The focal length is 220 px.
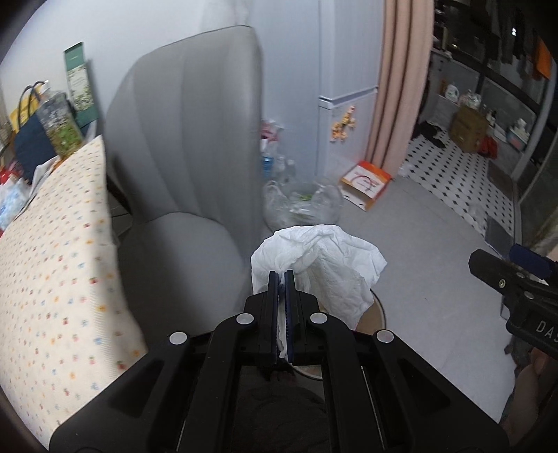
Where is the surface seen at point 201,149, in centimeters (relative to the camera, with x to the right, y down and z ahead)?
(-16.3, -15.5, 41.0)

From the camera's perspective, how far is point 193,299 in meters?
0.423

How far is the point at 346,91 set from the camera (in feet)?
2.333

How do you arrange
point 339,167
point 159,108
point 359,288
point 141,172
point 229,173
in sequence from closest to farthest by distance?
1. point 359,288
2. point 229,173
3. point 159,108
4. point 141,172
5. point 339,167

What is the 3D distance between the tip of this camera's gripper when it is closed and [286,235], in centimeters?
2.8

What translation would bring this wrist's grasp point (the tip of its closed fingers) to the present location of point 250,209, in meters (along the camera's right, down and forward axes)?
(-0.047, -0.057, 0.236)

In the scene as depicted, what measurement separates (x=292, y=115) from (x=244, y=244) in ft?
2.283

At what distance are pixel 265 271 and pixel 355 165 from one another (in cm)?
118.8

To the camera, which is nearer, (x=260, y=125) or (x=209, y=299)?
(x=260, y=125)

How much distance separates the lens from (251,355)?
0.205 ft

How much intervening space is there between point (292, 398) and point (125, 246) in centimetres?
57.5

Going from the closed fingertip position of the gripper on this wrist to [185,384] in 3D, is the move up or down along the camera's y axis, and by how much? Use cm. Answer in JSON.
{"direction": "down", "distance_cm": 1.7}

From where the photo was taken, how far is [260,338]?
0.069 m

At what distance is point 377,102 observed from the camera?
36.32 inches

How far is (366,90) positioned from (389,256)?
807mm

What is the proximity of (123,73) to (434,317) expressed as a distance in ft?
5.630

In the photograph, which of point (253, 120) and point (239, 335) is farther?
point (253, 120)

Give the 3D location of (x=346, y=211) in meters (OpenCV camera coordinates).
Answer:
(0.359, -0.061, 1.105)

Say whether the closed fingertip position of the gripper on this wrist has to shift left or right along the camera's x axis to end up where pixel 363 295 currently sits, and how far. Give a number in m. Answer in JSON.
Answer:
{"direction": "right", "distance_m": 0.052}

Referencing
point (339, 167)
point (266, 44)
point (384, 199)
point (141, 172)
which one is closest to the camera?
point (141, 172)

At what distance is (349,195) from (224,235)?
83.4 centimetres

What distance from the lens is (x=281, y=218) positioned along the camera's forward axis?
0.928m

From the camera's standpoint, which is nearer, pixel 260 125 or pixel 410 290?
pixel 260 125

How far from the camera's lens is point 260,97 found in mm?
271

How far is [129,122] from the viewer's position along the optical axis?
395mm

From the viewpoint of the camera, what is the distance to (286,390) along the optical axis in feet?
0.849

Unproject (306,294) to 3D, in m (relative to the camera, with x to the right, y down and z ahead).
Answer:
(0.013, 0.034, 0.097)
